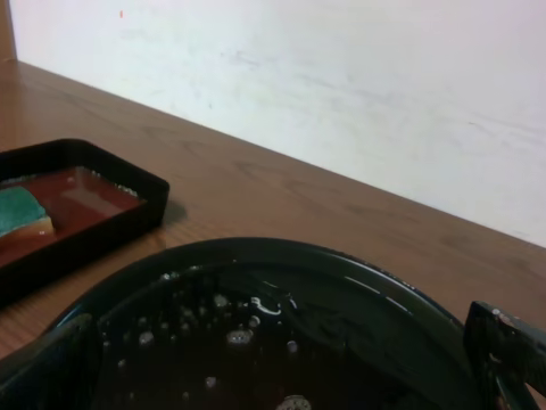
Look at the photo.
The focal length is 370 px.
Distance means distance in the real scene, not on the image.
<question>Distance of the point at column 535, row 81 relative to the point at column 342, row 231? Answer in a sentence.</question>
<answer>As the crow flies, the point at column 342, row 231 to the point at column 535, row 81 is 319 millimeters.</answer>
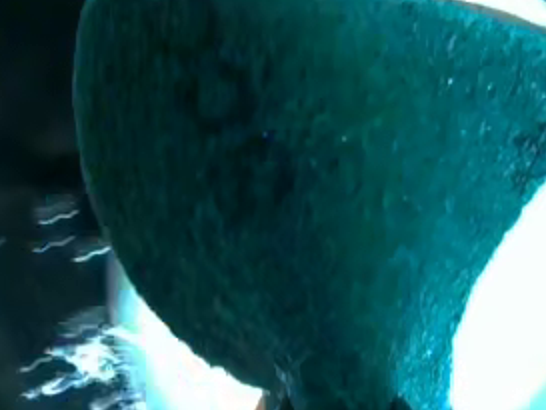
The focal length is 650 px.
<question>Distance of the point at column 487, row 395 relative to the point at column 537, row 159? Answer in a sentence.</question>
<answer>As the crow flies, the point at column 537, row 159 to the point at column 487, row 395 is 176 millimeters.</answer>
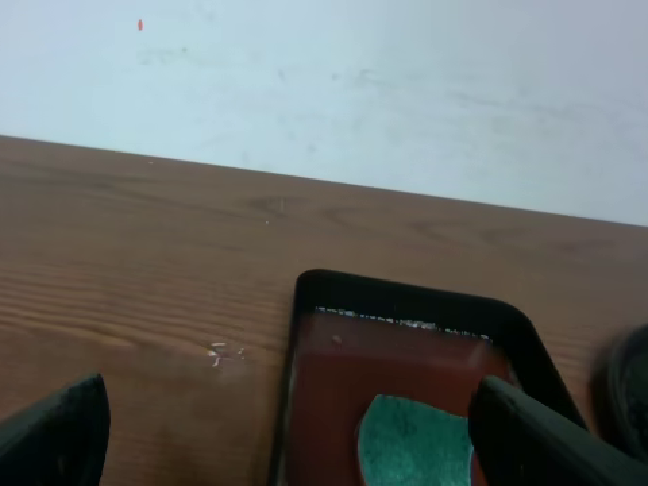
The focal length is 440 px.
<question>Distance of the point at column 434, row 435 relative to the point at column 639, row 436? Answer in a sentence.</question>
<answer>As the crow flies, the point at column 639, row 436 to the point at column 434, row 435 is 169 millimeters.</answer>
